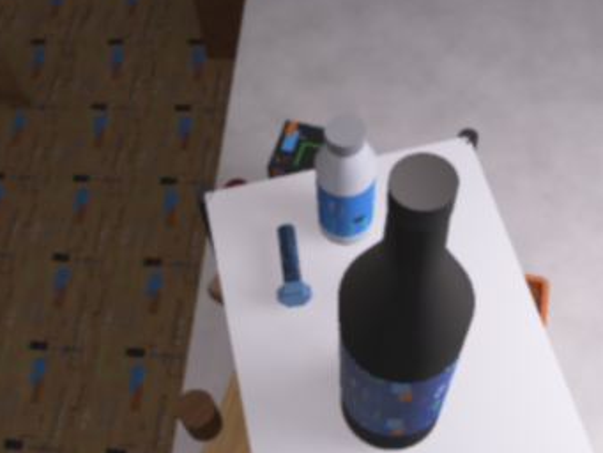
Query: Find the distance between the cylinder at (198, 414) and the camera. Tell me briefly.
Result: Depth: 32.8 in.
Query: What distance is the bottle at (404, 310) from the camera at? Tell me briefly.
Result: About 15.5 in.
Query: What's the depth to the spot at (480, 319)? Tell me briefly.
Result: 24.6 in or so.
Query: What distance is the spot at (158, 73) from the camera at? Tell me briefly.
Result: Roughly 96.4 in.
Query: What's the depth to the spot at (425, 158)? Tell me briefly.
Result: Roughly 13.4 in from the viewpoint.
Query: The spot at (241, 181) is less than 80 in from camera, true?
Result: yep
